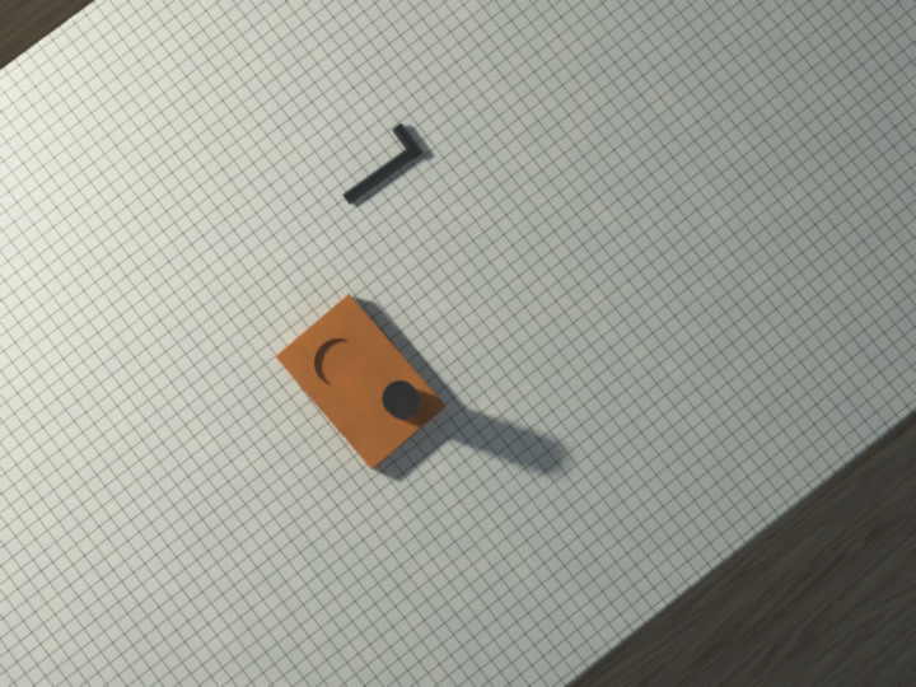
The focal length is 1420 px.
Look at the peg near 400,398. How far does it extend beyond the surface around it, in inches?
2.0
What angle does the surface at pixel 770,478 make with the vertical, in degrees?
90
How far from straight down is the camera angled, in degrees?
5
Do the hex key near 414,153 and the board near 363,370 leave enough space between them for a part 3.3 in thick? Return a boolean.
false
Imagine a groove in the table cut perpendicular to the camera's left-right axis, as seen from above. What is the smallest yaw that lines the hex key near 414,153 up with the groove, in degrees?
51
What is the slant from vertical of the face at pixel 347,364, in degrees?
90
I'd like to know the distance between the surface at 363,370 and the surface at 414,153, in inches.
5.7
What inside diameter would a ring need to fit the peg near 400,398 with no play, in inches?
0.9
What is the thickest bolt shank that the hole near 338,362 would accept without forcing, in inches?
1.2
